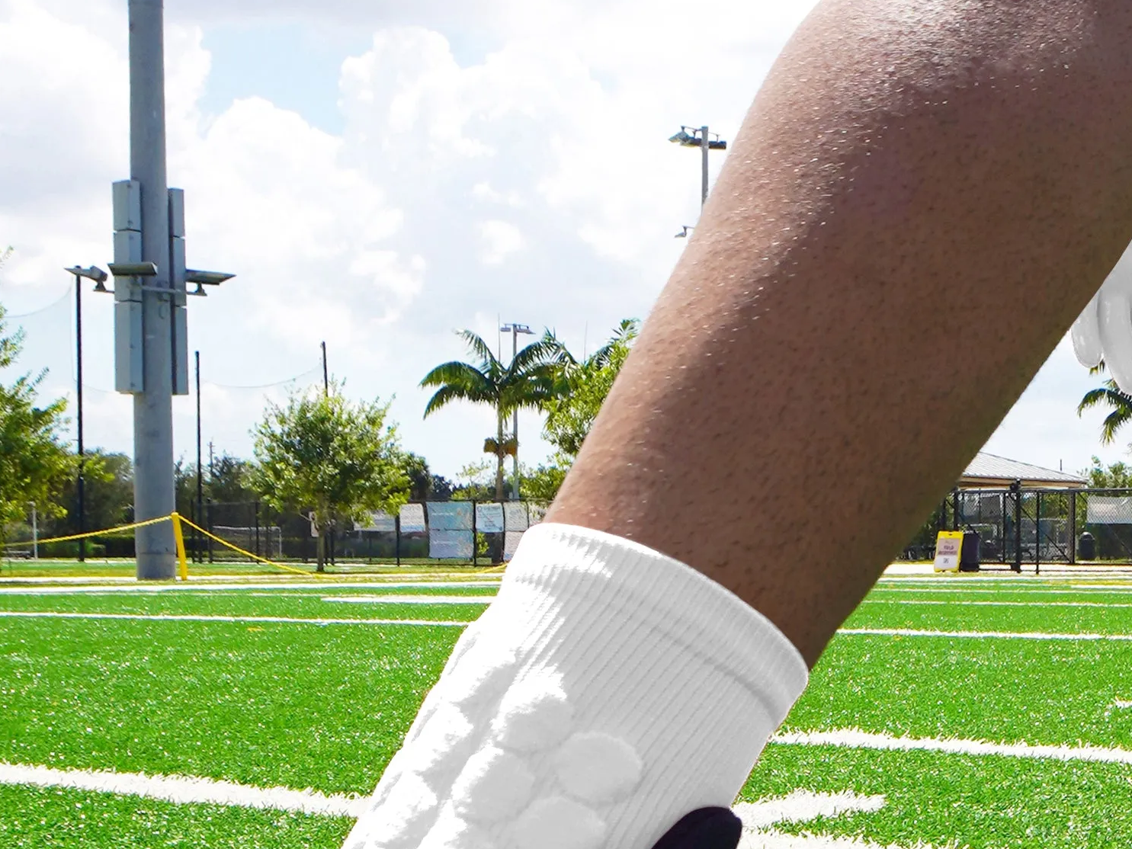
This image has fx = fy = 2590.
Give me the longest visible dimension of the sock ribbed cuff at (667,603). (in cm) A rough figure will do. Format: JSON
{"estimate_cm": 9}
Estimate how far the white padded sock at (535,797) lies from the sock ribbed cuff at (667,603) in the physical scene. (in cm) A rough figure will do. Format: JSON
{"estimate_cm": 7}
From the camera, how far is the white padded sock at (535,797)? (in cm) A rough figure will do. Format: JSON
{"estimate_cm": 72}
